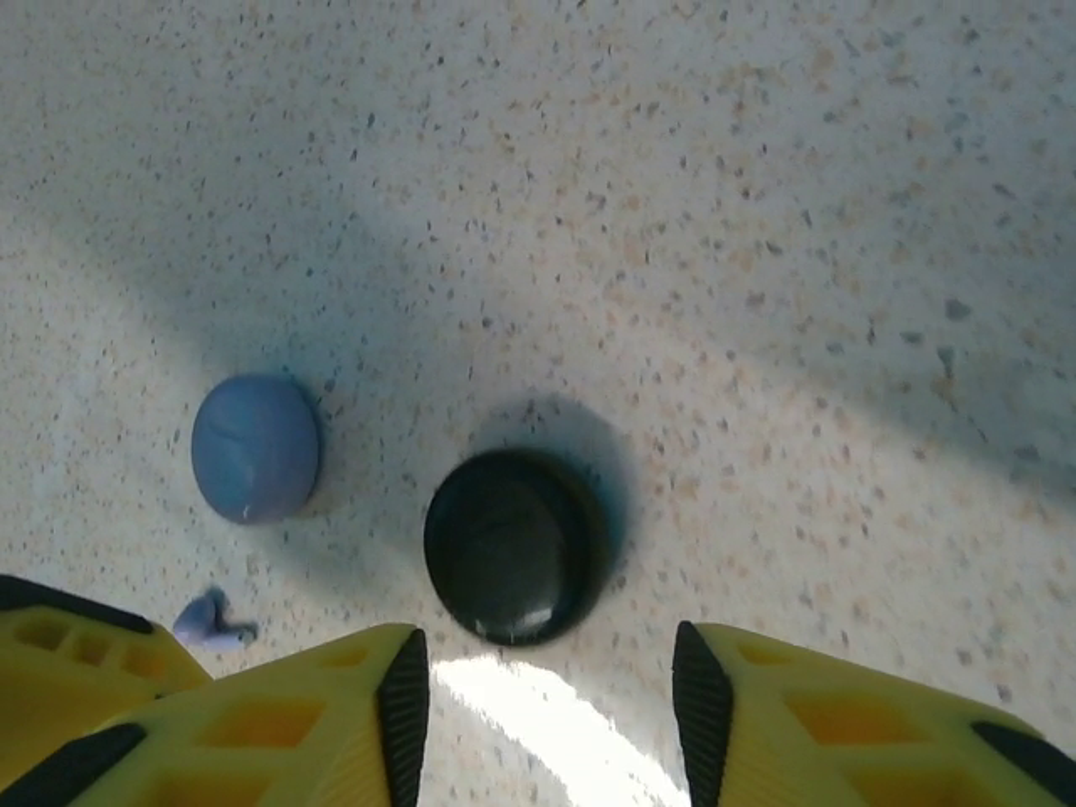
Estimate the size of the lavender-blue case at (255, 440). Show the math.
True span ≈ 4.6 cm
Endpoints: (255, 375), (255, 522)
Span in the image = 522 - 375 = 147 px
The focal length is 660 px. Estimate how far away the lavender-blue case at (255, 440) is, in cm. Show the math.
Distance from the camera = focal length × true span / span in the image = 660 × 4.6 / 147 = 20.7 cm
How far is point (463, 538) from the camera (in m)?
0.16
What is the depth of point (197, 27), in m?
0.25
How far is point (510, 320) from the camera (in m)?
0.18
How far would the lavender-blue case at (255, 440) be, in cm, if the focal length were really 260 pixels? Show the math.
Distance from the camera = focal length × true span / span in the image = 260 × 4.6 / 147 = 8.1 cm
